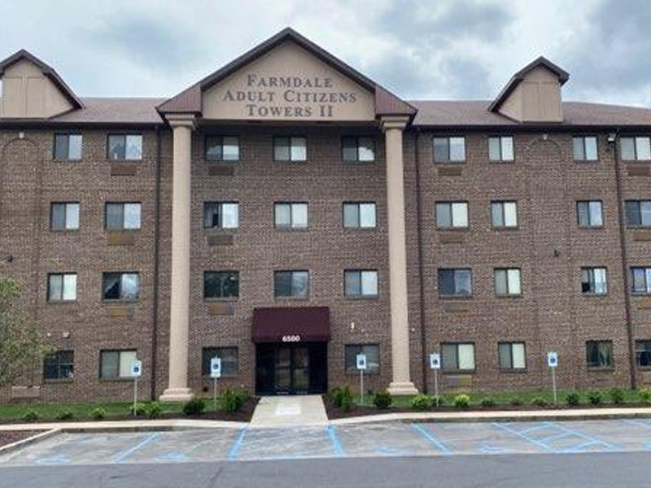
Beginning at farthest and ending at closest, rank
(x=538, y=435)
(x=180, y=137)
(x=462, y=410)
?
(x=180, y=137) → (x=462, y=410) → (x=538, y=435)

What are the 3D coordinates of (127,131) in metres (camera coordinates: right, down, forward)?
(-8.47, -4.82, 30.14)

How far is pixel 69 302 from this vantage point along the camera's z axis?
95.2 ft

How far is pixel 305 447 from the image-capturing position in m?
17.6

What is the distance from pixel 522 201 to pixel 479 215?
1.98 meters

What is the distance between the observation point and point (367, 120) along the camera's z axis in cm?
2957

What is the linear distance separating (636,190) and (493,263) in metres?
7.24

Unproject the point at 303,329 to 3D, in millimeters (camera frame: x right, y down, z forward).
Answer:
(-906, 3472, 28518)

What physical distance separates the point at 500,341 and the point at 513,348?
630 millimetres

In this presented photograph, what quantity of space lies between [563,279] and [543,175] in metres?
4.61

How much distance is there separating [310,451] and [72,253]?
54.8 ft

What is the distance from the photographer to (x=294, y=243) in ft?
98.5

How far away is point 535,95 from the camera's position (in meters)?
31.3

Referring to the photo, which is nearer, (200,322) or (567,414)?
(567,414)

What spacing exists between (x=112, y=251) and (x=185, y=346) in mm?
5293

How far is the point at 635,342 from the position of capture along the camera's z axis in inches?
1171

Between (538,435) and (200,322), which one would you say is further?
(200,322)

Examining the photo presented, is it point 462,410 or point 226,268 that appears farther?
point 226,268

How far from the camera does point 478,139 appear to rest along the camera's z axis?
3086cm

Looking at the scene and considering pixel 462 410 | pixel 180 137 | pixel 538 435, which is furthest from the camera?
pixel 180 137

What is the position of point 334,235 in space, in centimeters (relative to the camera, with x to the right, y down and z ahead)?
(36, -37, 3011)

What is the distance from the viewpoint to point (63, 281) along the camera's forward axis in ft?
95.8

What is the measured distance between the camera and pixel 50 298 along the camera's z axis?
29.1 meters
